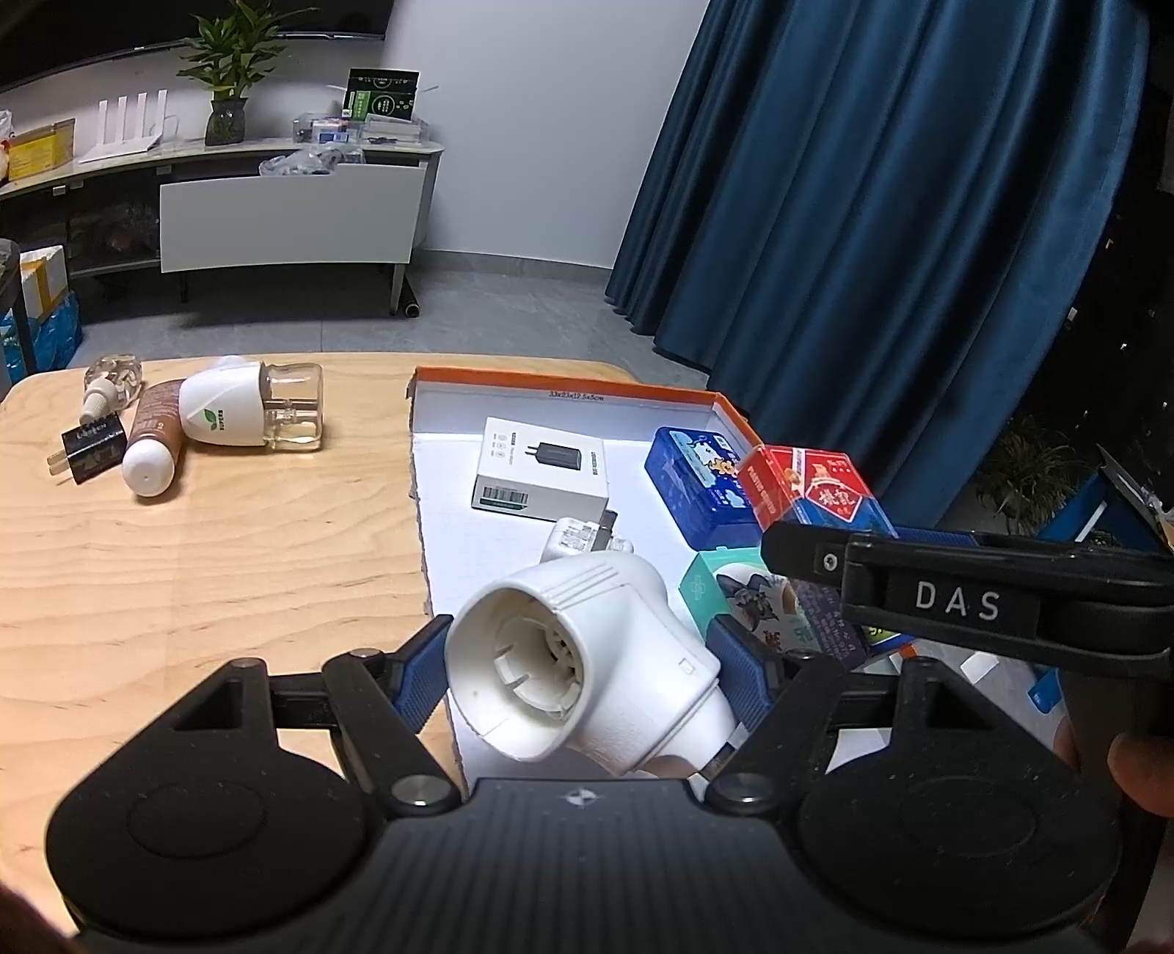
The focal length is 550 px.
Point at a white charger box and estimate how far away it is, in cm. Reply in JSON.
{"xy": [532, 472], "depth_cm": 30.2}
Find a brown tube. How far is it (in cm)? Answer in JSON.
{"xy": [156, 435], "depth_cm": 23.4}
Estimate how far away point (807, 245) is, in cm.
109.5
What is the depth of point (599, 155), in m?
1.488
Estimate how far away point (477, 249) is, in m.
1.626
